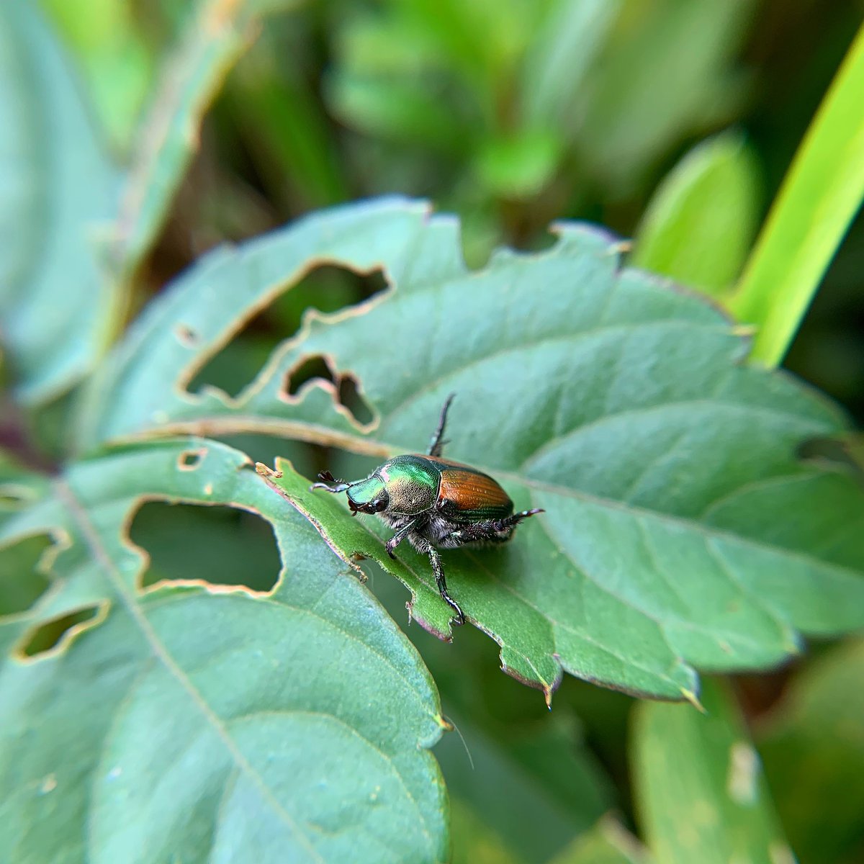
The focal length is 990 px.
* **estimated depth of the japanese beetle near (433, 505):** 3 inches
